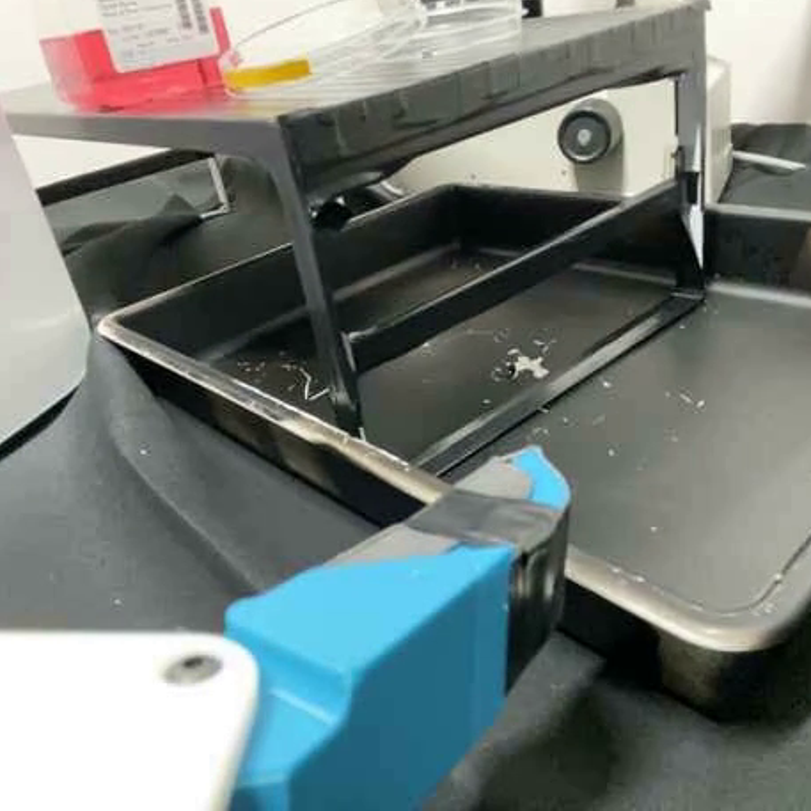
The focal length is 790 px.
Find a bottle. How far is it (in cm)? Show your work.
Position in the image: (130, 29)
Opposite edges: (39, 34), (228, 34)
Apparent size = 228 − 39 = 189 px
Actual size ≈ 8.4 cm
Distance from the camera = focal length × actual size ÷ apparent size = 790 × 8.4 ÷ 189 = 35.1 cm
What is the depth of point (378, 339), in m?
0.280
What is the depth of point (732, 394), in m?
0.336
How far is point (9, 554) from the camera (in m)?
0.314
